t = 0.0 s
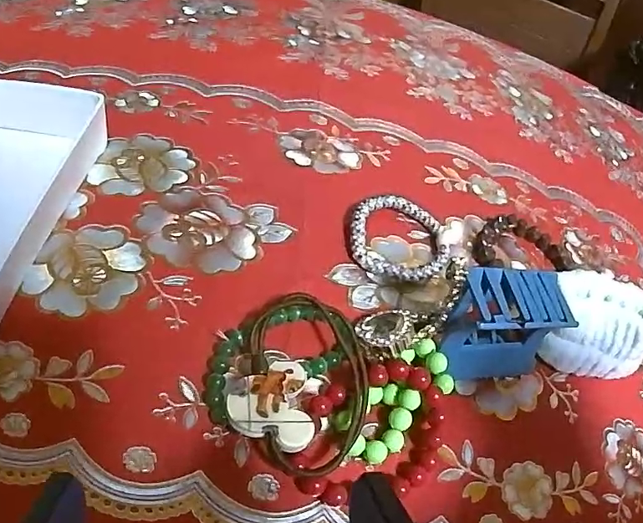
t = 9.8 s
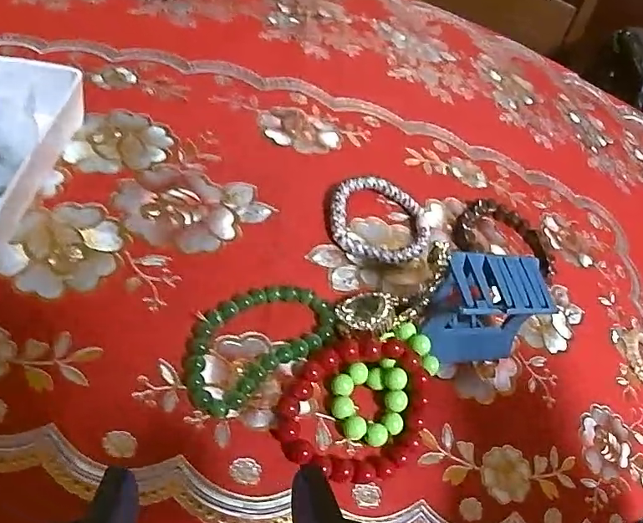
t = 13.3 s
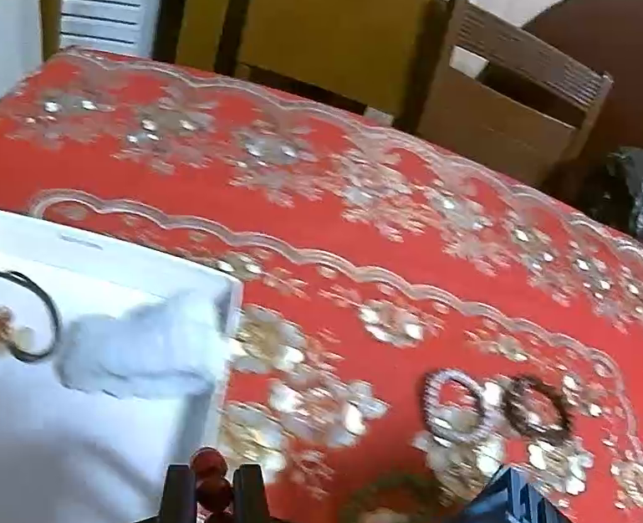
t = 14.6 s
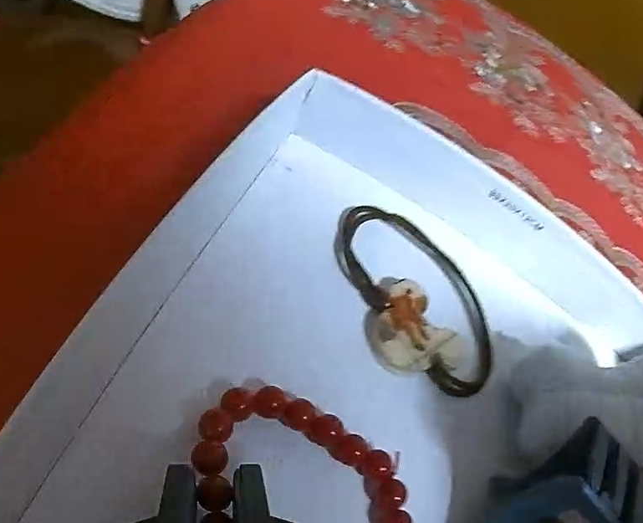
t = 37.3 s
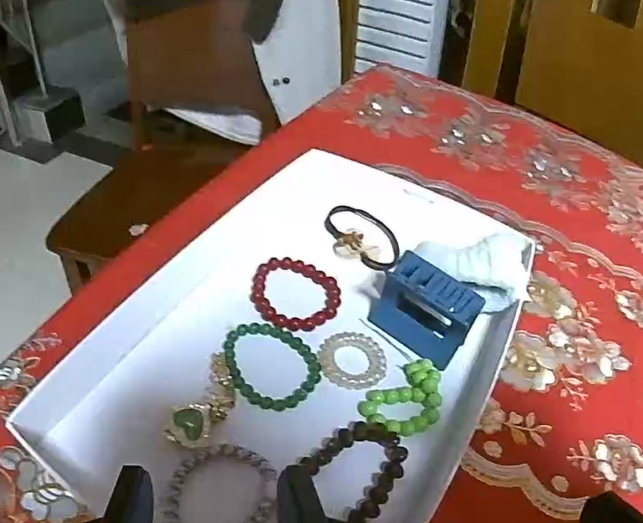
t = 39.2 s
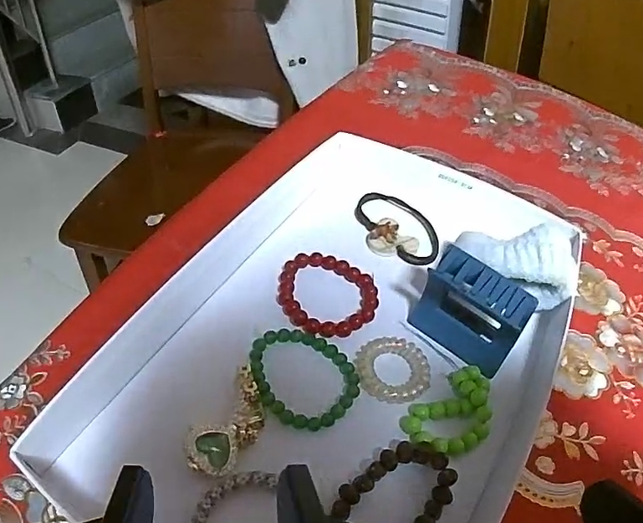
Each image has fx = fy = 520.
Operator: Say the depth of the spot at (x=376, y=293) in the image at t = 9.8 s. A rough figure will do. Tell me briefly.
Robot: It's about 0.25 m away.
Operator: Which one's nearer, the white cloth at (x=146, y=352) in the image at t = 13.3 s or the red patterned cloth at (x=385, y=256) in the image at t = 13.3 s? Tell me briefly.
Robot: The closer one is the white cloth.
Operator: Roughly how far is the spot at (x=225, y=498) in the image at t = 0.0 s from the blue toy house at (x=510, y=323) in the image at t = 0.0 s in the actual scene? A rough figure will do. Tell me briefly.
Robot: ~0.13 m
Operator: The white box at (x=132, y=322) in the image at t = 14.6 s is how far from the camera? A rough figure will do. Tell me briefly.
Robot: About 0.13 m from the camera.
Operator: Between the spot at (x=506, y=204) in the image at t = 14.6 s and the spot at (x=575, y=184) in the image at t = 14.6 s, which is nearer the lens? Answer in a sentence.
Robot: The spot at (x=506, y=204) in the image at t = 14.6 s is closer.
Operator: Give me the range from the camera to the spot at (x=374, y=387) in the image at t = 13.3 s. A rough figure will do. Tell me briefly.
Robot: Depth: 0.33 m.
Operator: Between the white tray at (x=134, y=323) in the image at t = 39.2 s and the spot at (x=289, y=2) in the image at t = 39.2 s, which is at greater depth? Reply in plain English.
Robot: Looks like the spot at (x=289, y=2) in the image at t = 39.2 s.
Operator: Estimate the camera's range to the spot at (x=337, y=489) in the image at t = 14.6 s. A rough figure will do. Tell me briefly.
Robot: 0.14 m.
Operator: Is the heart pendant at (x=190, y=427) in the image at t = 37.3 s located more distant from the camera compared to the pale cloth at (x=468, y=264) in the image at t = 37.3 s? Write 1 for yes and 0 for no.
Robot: 0
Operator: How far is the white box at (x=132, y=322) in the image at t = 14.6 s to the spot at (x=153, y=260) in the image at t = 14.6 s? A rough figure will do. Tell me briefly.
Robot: ~0.02 m
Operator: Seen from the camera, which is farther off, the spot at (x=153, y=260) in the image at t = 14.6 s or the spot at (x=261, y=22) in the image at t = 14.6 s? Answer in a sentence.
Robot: The more distant is the spot at (x=261, y=22) in the image at t = 14.6 s.
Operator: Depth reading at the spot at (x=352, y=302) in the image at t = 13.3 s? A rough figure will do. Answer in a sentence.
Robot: The spot at (x=352, y=302) in the image at t = 13.3 s sits about 0.39 m away.
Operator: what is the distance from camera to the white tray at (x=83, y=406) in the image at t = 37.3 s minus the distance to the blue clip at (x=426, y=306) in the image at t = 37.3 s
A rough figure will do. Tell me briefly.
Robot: Something like -0.04 m.
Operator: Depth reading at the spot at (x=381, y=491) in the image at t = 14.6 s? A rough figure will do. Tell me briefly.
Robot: That's 0.14 m.
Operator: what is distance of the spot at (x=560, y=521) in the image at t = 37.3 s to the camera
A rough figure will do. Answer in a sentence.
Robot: The spot at (x=560, y=521) in the image at t = 37.3 s sits about 0.26 m away.
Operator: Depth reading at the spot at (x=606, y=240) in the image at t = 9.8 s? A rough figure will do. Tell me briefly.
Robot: 0.37 m.
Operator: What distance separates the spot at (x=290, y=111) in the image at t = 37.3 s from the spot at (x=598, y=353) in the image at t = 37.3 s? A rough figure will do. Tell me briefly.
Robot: 0.86 m or so.
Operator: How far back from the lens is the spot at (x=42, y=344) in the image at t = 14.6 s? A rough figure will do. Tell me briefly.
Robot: Around 0.13 m.
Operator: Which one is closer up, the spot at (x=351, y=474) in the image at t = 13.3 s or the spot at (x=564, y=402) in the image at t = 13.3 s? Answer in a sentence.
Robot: The spot at (x=351, y=474) in the image at t = 13.3 s is the nearer one.
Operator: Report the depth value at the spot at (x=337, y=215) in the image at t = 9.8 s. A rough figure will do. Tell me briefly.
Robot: 0.26 m, roughly.
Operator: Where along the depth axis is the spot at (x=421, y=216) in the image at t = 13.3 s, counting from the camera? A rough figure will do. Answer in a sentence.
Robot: The spot at (x=421, y=216) in the image at t = 13.3 s sits about 0.51 m away.
